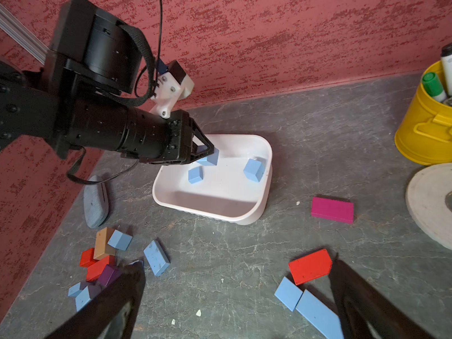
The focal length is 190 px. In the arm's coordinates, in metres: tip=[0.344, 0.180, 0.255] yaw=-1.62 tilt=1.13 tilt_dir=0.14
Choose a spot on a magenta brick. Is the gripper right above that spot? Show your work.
Magenta brick: at (327, 208)
Going straight down, the gripper lands at: (296, 300)
Offset right in the picture ~ 0.071 m
Offset up in the picture ~ 0.116 m
Picture right, in the arm's axes = (cos(yaw), sin(yaw)) = (cos(-1.62), sin(-1.62)) = (-0.049, -0.999)
Picture up, in the arm's axes = (-sin(yaw), cos(yaw)) = (0.999, -0.049)
Move = offset right * picture right + offset up * picture up = 0.071 * (-0.049, -0.999) + 0.116 * (0.999, -0.049) = (0.112, -0.077) m
Target = tip + move = (0.344, 0.180) + (0.112, -0.077) = (0.456, 0.103) m
Distance to move = sqrt(0.112**2 + (-0.077)**2) = 0.136 m
Lined up (within 0.02 m)? 0.136 >= 0.02, so no
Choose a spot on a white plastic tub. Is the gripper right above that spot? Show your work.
White plastic tub: at (227, 198)
Going straight down, the gripper lands at: (296, 300)
Offset right in the picture ~ -0.109 m
Offset up in the picture ~ 0.169 m
Picture right, in the arm's axes = (cos(yaw), sin(yaw)) = (cos(-1.62), sin(-1.62)) = (-0.049, -0.999)
Picture up, in the arm's axes = (-sin(yaw), cos(yaw)) = (0.999, -0.049)
Move = offset right * picture right + offset up * picture up = -0.109 * (-0.049, -0.999) + 0.169 * (0.999, -0.049) = (0.174, 0.101) m
Target = tip + move = (0.344, 0.180) + (0.174, 0.101) = (0.518, 0.281) m
Distance to move = sqrt(0.174**2 + 0.101**2) = 0.201 m
Lined up (within 0.02 m)? 0.201 >= 0.02, so no
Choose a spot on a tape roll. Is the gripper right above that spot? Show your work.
Tape roll: at (450, 180)
Going straight down, the gripper lands at: (296, 300)
Offset right in the picture ~ 0.240 m
Offset up in the picture ~ 0.133 m
Picture right, in the arm's axes = (cos(yaw), sin(yaw)) = (cos(-1.62), sin(-1.62)) = (-0.049, -0.999)
Picture up, in the arm's axes = (-sin(yaw), cos(yaw)) = (0.999, -0.049)
Move = offset right * picture right + offset up * picture up = 0.240 * (-0.049, -0.999) + 0.133 * (0.999, -0.049) = (0.121, -0.246) m
Target = tip + move = (0.344, 0.180) + (0.121, -0.246) = (0.465, -0.066) m
Distance to move = sqrt(0.121**2 + (-0.246)**2) = 0.274 m
Lined up (within 0.02 m)? 0.274 >= 0.02, so no
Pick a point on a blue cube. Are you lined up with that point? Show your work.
Blue cube: at (158, 260)
Going straight down, the gripper lands at: (296, 300)
Offset right in the picture ~ -0.249 m
Offset up in the picture ~ 0.064 m
Picture right, in the arm's axes = (cos(yaw), sin(yaw)) = (cos(-1.62), sin(-1.62)) = (-0.049, -0.999)
Picture up, in the arm's axes = (-sin(yaw), cos(yaw)) = (0.999, -0.049)
Move = offset right * picture right + offset up * picture up = -0.249 * (-0.049, -0.999) + 0.064 * (0.999, -0.049) = (0.076, 0.246) m
Target = tip + move = (0.344, 0.180) + (0.076, 0.246) = (0.420, 0.426) m
Distance to move = sqrt(0.076**2 + 0.246**2) = 0.257 m
Lined up (within 0.02 m)? 0.257 >= 0.02, so no
